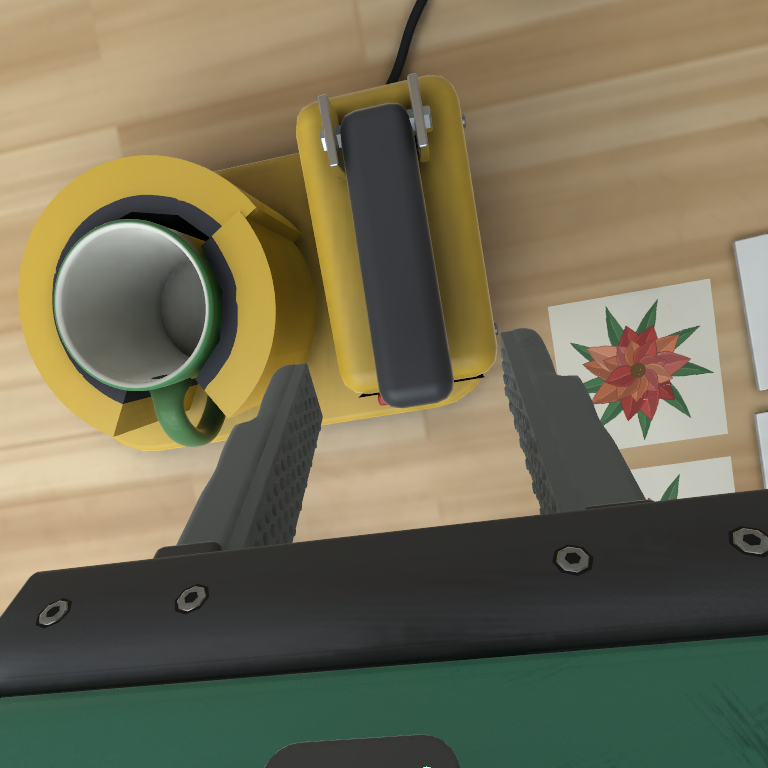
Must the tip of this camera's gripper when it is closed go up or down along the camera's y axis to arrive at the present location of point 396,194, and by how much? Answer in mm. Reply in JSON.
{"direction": "up", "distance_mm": 72}

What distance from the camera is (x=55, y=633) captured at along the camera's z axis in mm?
74

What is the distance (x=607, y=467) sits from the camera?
0.099 metres

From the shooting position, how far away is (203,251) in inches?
10.45

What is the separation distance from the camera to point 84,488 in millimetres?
411

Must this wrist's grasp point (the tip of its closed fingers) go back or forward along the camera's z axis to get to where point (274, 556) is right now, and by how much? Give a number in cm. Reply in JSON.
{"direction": "back", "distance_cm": 8.6}

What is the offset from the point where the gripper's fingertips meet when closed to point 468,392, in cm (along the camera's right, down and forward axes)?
(4.6, 0.8, 18.1)

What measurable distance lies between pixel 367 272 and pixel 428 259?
24 millimetres

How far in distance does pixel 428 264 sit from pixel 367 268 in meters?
0.024

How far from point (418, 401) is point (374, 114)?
11.5 cm

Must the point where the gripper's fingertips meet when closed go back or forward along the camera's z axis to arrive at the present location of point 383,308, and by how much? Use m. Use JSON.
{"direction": "forward", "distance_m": 0.049}

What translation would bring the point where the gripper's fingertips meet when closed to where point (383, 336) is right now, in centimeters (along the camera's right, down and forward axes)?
(-0.7, -1.6, 4.9)

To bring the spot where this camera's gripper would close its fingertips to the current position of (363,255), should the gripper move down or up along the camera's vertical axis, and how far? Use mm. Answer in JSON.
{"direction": "up", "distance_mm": 48}

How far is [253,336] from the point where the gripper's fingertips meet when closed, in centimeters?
12.3

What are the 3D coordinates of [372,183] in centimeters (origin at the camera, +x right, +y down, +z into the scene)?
(-0.5, -7.9, 21.7)

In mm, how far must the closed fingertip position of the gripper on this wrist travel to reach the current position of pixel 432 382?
46

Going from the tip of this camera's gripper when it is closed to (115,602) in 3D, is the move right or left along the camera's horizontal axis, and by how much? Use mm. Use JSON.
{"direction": "left", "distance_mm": 44}

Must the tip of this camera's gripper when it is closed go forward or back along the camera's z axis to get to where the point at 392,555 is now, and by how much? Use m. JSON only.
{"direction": "back", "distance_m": 0.090}

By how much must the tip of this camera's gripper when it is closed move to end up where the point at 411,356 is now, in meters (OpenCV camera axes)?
(0.004, -0.008, 0.046)

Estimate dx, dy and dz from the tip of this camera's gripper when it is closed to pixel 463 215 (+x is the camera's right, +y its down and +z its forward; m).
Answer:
(0.028, -0.071, 0.075)
